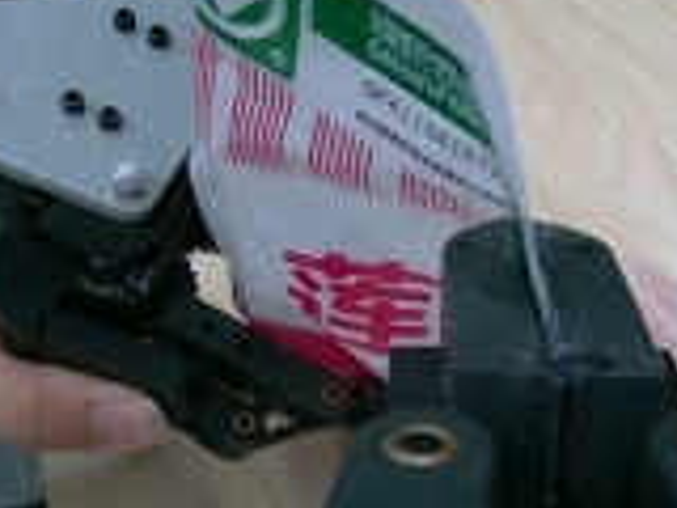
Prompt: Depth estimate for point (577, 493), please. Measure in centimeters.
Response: Around 7.9 centimeters.

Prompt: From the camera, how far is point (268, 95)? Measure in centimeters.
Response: Approximately 12.1 centimeters.

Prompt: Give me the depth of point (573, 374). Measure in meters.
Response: The camera is 0.078 meters from point (573, 374).

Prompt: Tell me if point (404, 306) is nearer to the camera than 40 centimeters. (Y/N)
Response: Y

